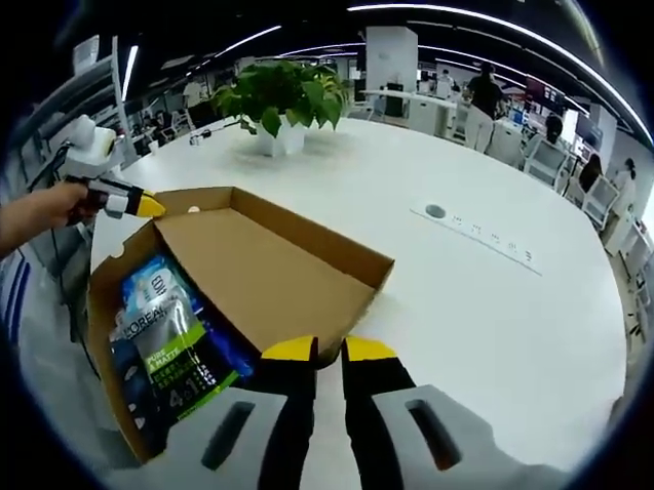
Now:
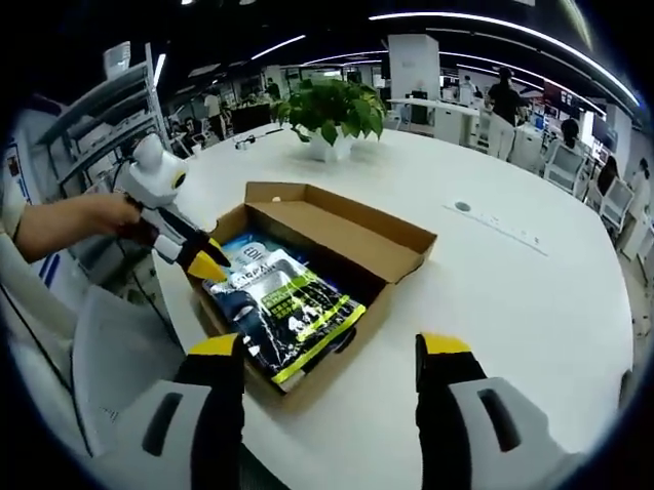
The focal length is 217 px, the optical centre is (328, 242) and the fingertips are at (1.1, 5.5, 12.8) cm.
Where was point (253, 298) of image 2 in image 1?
[139, 356]
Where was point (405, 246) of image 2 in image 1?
[352, 276]
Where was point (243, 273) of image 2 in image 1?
[137, 317]
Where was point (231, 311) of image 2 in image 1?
[121, 368]
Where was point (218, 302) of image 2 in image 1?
[113, 353]
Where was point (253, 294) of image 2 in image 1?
[140, 350]
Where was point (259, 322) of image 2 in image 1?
[144, 388]
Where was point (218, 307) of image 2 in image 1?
[115, 358]
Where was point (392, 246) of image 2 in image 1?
[335, 276]
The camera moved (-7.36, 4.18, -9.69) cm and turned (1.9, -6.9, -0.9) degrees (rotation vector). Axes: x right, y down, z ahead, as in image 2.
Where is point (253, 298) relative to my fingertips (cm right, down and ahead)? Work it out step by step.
Match in image 1: (139, 356)
Lens distortion: too large to triangulate
Depth: about 23.5 cm
Right of the camera: about -8.8 cm
Down from the camera: about 6.6 cm
From the fingertips = (right, down, depth) - fingertips = (-8.8, 6.6, 23.5) - (1.1, 5.5, 12.8) = (-9.9, 1.1, 10.7) cm
Between the fingers? no
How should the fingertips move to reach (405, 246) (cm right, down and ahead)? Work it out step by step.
Match in image 1: (352, 276)
Lens distortion: small
With the camera's turn undone = (352, 276) rotated by (-1.9, 6.9, 0.9) degrees = (379, 285)
Parallax in y = 285 - 246 = 39 px
Pixels from centre = 285 - 242 = 43 px
Depth = (focal length * move down - pixels from centre * move ahead) / parallax = (217 * 4.18 - 43 * (-9.69)) / 39 = (907.06 - (-416.67)) / 39 = 1323.73 / 39 = 33.9 cm
Right of the camera: about 12.4 cm
Down from the camera: about 0.7 cm
From the fingertips = (right, down, depth) - fingertips = (12.4, 0.7, 33.9) - (1.1, 5.5, 12.8) = (11.3, -4.8, 21.1) cm
Between the fingers? no
